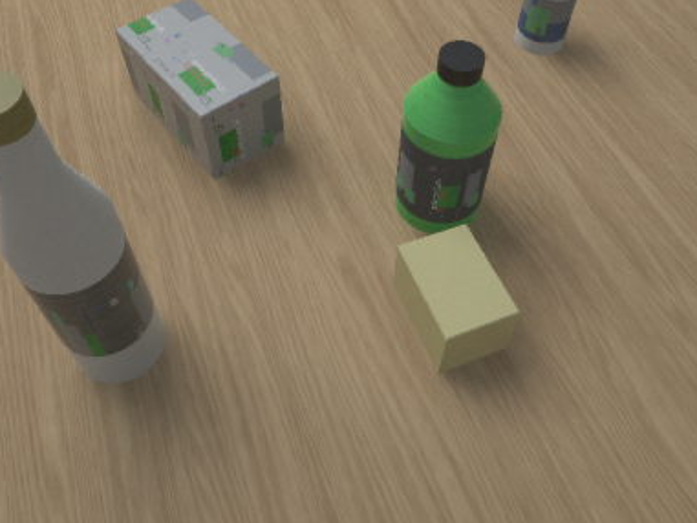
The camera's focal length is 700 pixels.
Question: Is distance camera to the block at (454, 297) smaller than 0.2 m? Write 1 for yes and 0 for no.
Answer: 0

Question: Is distance camera to the bottle at (59, 234) smaller than 0.17 m? Write 1 for yes and 0 for no.
Answer: 0

Question: Is distance camera to the point at (498, 315) smaller than 0.2 m? Write 1 for yes and 0 for no.
Answer: 0

